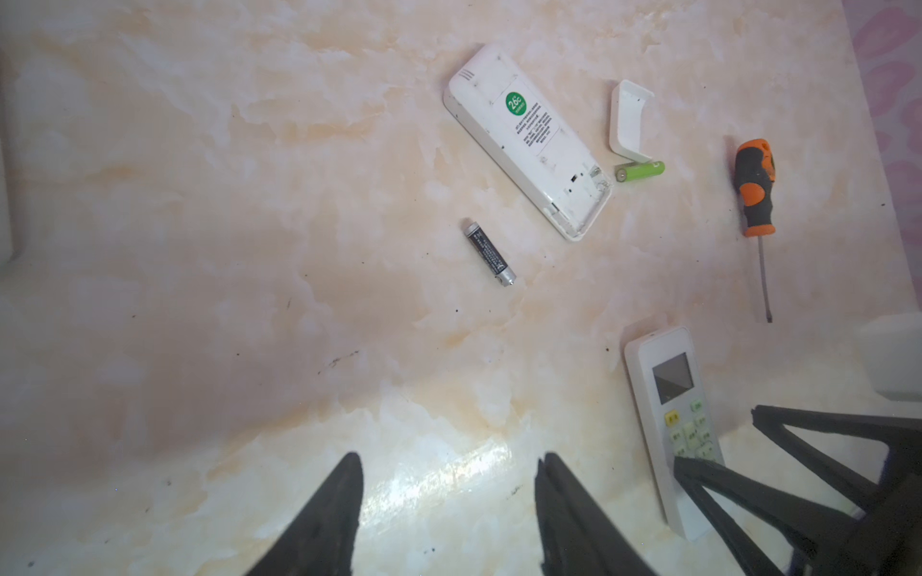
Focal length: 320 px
In this photo, of the table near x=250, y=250 and the opened remote, the more distant one is the opened remote.
A gripper closing on the opened remote needs an opening of about 2.0 inches.
The physical length of the opened remote comes to roughly 5.1 inches.
